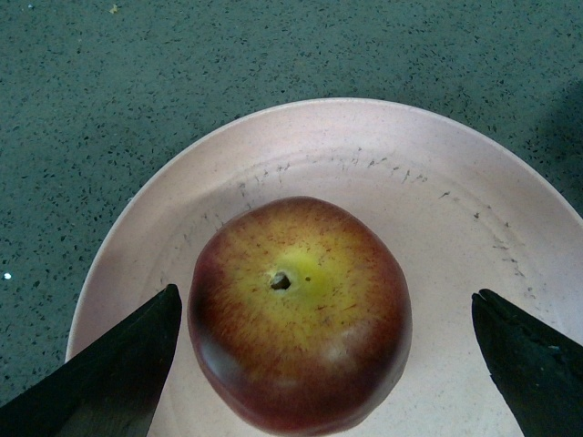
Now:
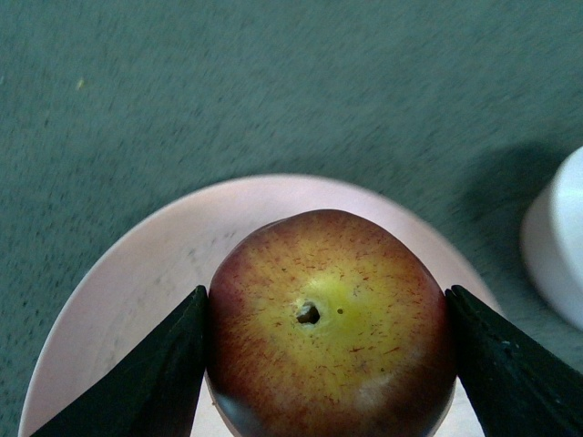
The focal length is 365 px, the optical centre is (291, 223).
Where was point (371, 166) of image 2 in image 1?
[437, 99]
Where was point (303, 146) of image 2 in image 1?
[361, 76]
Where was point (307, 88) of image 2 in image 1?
[363, 16]
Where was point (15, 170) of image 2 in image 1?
[47, 100]
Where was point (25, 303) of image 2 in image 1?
[62, 237]
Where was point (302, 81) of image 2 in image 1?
[358, 8]
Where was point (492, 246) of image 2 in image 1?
[579, 187]
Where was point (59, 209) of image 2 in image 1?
[96, 141]
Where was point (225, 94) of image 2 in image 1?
[272, 21]
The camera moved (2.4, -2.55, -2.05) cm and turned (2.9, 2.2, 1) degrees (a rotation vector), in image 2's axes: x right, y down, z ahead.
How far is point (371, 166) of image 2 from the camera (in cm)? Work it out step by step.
Match in image 1: (437, 99)
Lens distortion: small
With the camera's turn undone = (437, 99) rotated by (-2.9, -2.2, -1) degrees = (417, 119)
Shift in y = 119 - 166 = -47 px
Pixels from centre = 119 - 223 = -104 px
Depth = (focal length · move down - pixels from centre · move ahead) / shift = (365 · (-2.55) - (-104) · (-2.05)) / (-47) = (-930.75 - 213.2) / (-47) = -1143.95 / (-47) = 24.3 cm
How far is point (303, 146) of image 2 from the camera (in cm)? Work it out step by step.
Match in image 1: (361, 76)
Lens distortion: small
With the camera's turn undone = (361, 76) rotated by (-2.9, -2.2, -1) degrees = (343, 97)
Shift in y = 97 - 146 = -49 px
Pixels from centre = 97 - 223 = -126 px
Depth = (focal length · move down - pixels from centre · move ahead) / shift = (365 · (-2.55) - (-126) · (-2.05)) / (-49) = (-930.75 - 258.3) / (-49) = -1189.05 / (-49) = 24.3 cm
